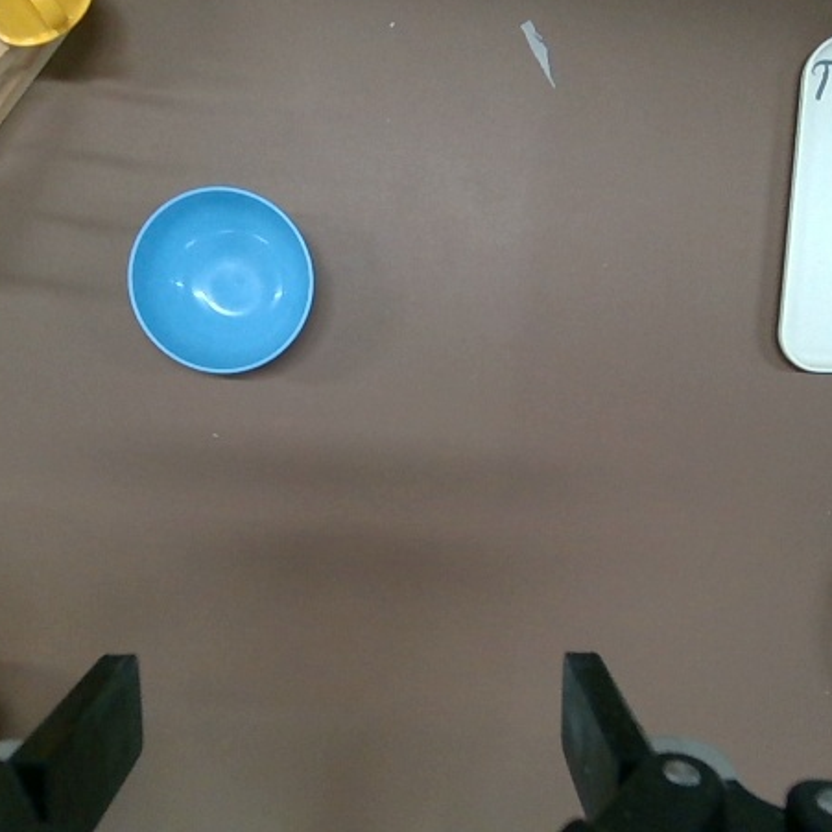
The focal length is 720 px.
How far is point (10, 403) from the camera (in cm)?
57.3
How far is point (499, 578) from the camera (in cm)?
60.2
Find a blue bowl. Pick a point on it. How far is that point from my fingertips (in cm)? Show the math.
Where the fingertips would meet: at (354, 667), depth ≈ 16.4 cm
Blue bowl: at (218, 273), depth ≈ 55.4 cm
Ahead = object depth − fingertip depth = 55.4 − 16.4 = 39.0 cm
Right of the fingertips ≈ -13.0 cm
Down from the fingertips ≈ -15.8 cm
Straight-line distance = √(ahead² + right² + down²) = √(39.0² + (-13.0)² + (-15.8)²) = 44.0 cm
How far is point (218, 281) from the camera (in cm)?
55.5
